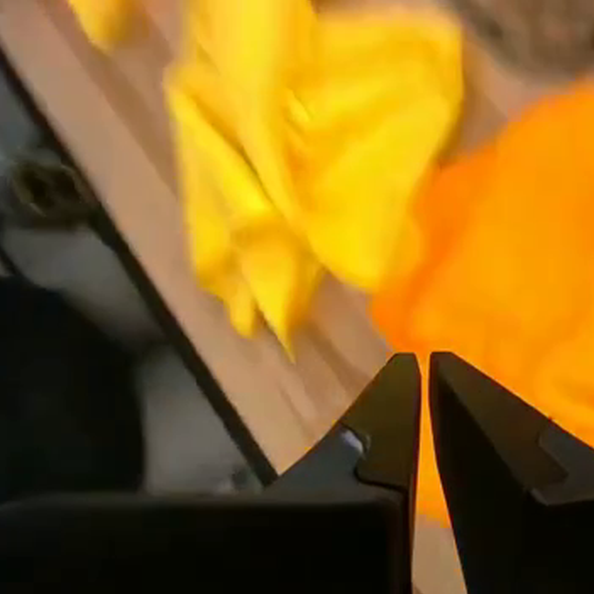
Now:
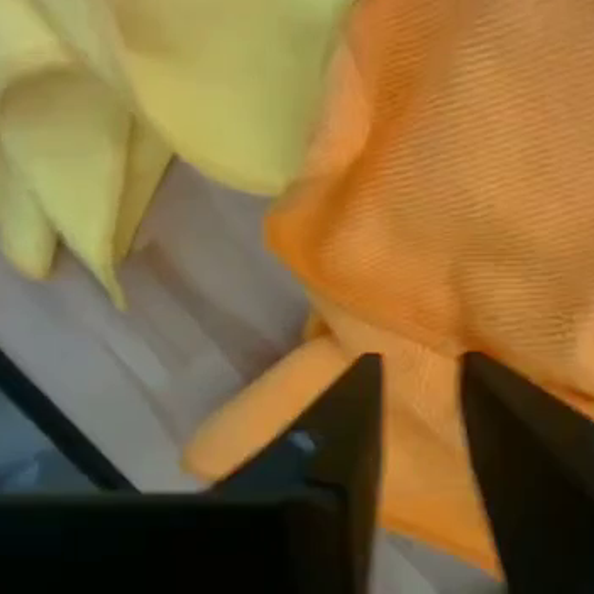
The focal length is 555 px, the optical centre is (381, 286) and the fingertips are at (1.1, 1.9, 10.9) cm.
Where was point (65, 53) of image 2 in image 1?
[273, 214]
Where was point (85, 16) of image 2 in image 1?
[284, 195]
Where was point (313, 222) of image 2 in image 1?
[397, 306]
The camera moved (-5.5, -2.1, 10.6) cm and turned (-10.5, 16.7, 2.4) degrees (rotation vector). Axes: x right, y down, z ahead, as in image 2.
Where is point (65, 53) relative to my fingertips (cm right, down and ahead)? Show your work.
Same point in image 1: (273, 214)
Lens distortion: small
Without the rotation = (273, 214) rotated by (10.5, -16.7, -2.4) degrees = (74, 101)
Shift in y = 101 - 53 = 48 px
Pixels from centre = 101 - 286 = -185 px
Depth = (focal length · move down - pixels from centre · move ahead) / shift = (555 · (-2.1) - (-185) · 10.6) / 48 = (-1165.5 - (-1961)) / 48 = 795.5 / 48 = 16.6 cm
Right of the camera = (x - centre x) · depth / focal length = (65 - 381) · 16.6 / 555 = -9.5 cm
Down from the camera = (y - centre y) · depth / focal length = (53 - 286) · 16.6 / 555 = -7.0 cm
Offset = (right, down, depth) - fingertips = (-9.5, -7.0, 16.6) - (1.1, 1.9, 10.9) = (-10.6, -8.9, 5.7) cm
Between the fingers? no
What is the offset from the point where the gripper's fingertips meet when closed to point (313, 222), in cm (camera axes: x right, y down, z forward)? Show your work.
Same point in image 1: (397, 306)
Lens distortion: small
Without the rotation = (397, 306) rotated by (10.5, -16.7, -2.4) degrees = (229, 205)
Shift in x = 229 - 313 = -84 px
Pixels from centre = 229 - 381 = -152 px
Depth = (focal length · move right - pixels from centre · move ahead) / shift = (555 · (-5.5) - (-152) · 10.6) / (-84) = (-3052.5 - (-1611.2)) / (-84) = -1441.3 / (-84) = 17.2 cm
Right of the camera = (x - centre x) · depth / focal length = (313 - 381) · 17.2 / 555 = -2.1 cm
Down from the camera = (y - centre y) · depth / focal length = (222 - 286) · 17.2 / 555 = -2.0 cm
Offset = (right, down, depth) - fingertips = (-2.1, -2.0, 17.2) - (1.1, 1.9, 10.9) = (-3.2, -3.9, 6.3) cm
Between the fingers? no
